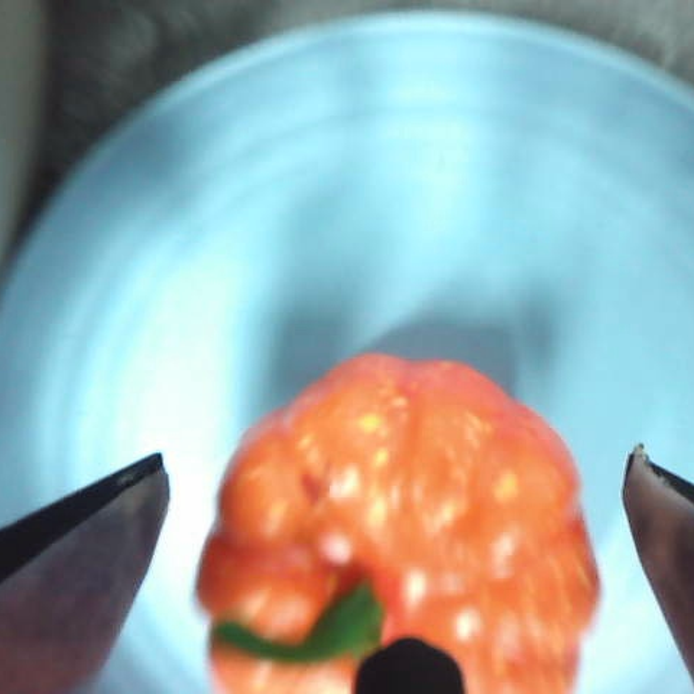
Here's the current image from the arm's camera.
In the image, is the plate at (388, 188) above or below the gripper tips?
above

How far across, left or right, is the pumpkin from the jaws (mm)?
right 2

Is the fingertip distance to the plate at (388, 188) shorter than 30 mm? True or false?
false

